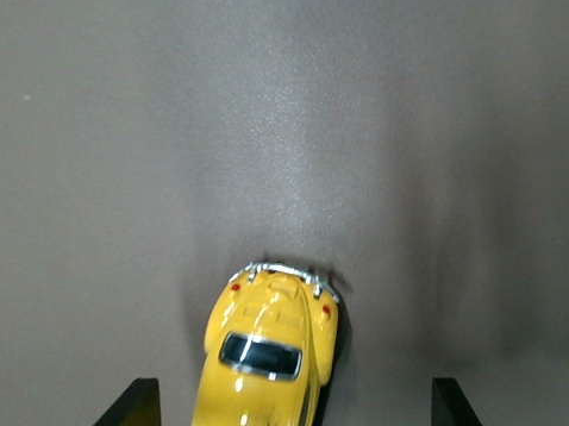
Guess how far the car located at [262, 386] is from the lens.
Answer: I'd say 14.1 centimeters.
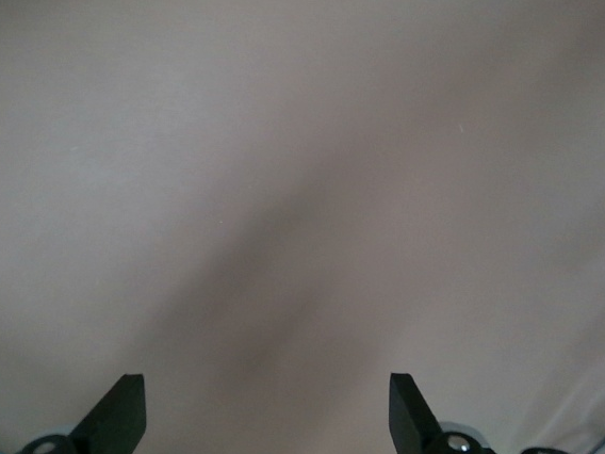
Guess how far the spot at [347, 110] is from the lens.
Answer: I'd say 50.9 centimeters.
